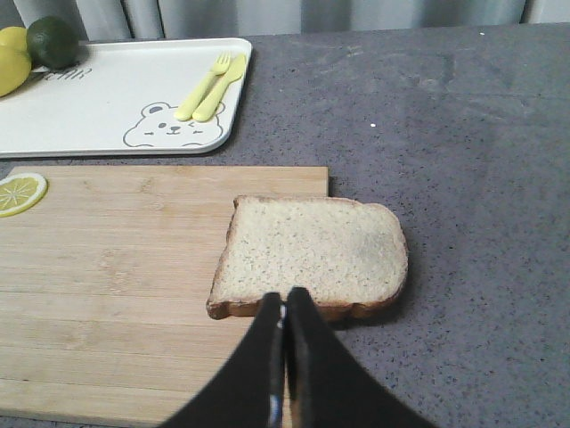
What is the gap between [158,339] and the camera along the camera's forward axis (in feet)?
1.00

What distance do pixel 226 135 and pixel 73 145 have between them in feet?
0.58

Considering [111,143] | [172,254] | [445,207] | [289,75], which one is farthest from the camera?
[289,75]

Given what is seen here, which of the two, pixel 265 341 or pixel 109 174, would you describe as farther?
pixel 109 174

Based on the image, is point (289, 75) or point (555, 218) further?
point (289, 75)

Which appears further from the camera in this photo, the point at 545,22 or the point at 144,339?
the point at 545,22

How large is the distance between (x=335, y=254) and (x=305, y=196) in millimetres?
84

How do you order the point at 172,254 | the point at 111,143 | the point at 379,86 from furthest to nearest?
the point at 379,86 > the point at 111,143 > the point at 172,254

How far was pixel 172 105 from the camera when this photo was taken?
546 millimetres

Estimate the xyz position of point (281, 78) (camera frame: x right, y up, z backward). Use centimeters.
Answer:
(0.0, 16.5, -58.2)

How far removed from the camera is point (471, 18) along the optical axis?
0.66 meters

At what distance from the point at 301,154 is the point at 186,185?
0.12 metres

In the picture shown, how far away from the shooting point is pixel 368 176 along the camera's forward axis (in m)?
0.43

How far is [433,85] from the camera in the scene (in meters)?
0.54

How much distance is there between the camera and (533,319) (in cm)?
30.9

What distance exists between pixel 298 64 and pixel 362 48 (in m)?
0.10

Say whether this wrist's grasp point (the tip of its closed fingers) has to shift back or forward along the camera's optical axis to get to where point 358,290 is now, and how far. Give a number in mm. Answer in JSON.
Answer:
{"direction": "forward", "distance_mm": 184}

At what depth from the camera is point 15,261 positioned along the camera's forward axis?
36.4 centimetres

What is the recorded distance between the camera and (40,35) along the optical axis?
1.956 feet

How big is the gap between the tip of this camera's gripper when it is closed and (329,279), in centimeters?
19.5

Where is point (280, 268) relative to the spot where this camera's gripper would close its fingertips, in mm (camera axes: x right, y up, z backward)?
(-4, -15, -201)

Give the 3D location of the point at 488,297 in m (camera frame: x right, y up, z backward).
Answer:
(0.151, -0.069, -0.324)

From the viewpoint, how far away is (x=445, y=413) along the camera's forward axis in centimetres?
27.1

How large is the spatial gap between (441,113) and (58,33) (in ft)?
1.70

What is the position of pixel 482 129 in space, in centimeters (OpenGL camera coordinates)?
(21.1, 7.8, -46.6)

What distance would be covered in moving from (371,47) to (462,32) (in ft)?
0.43

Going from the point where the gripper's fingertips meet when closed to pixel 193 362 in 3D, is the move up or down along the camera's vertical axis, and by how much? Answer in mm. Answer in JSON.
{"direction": "down", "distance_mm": 73}
